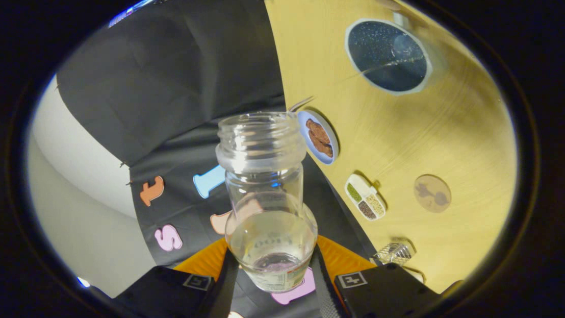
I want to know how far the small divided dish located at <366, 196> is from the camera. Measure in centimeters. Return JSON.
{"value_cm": 41}
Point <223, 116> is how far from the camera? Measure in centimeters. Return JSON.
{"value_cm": 117}
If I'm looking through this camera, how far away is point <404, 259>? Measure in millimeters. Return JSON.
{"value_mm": 290}
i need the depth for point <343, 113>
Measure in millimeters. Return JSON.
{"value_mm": 379}
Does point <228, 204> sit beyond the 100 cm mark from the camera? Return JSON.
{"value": false}
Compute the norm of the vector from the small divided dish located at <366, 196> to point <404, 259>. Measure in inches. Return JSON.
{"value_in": 10}
